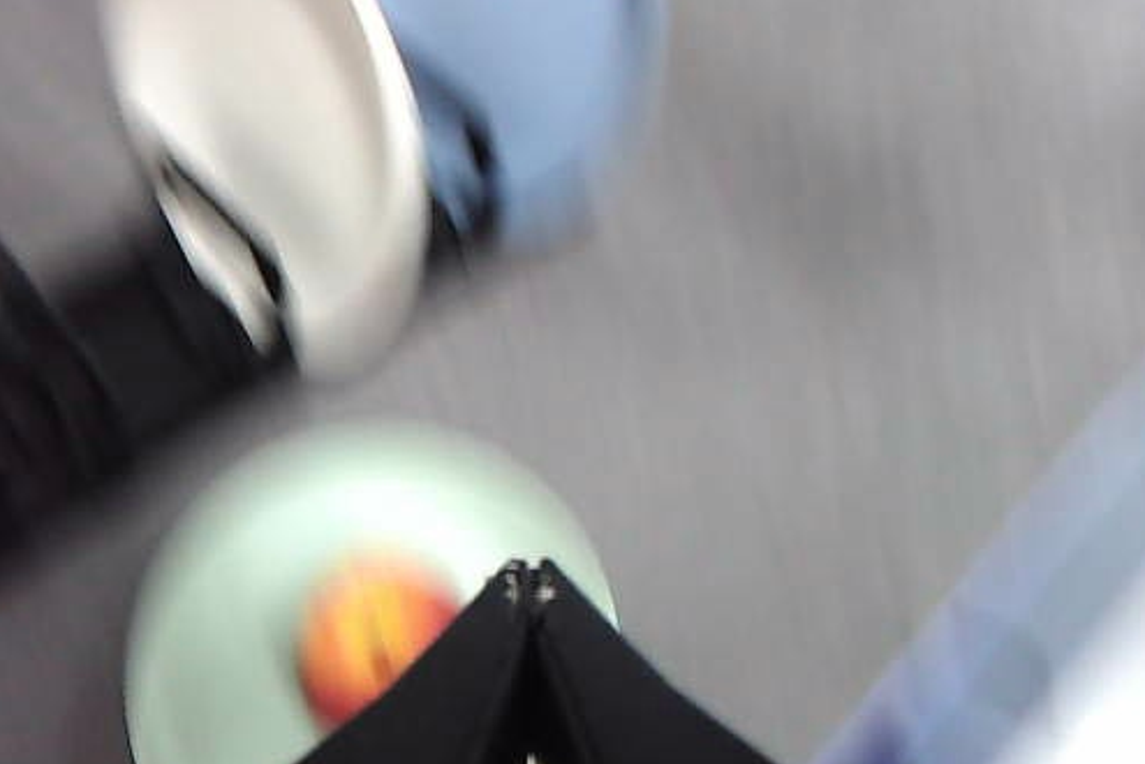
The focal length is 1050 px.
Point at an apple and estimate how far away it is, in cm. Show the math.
Location: (366, 630)
Edge pixels: (301, 687), (422, 565)
Size in pixels = sqrt((422 - 301)^2 + (687 - 565)^2) = 172 px
Actual size: about 6.3 cm
Distance from the camera = focal length * actual size / size in pixels = 1050 * 6.3 / 172 = 38.5 cm
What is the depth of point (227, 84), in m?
0.501
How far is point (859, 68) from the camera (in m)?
0.716
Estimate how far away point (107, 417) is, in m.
0.469
